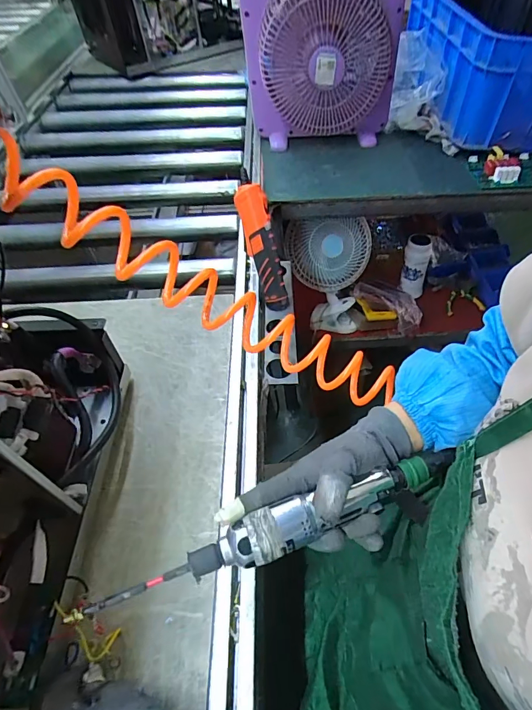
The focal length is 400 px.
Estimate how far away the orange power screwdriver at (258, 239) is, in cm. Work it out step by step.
Edges: (246, 183), (277, 311)
Physical size parallel to the image plane ≈ 21.5 cm
Apparent size = sqrt((277 - 246)^2 + (311 - 183)^2) = 132 px
Distance from the camera = focal length * physical size / apparent size = 400 * 21.5 / 132 = 65.2 cm
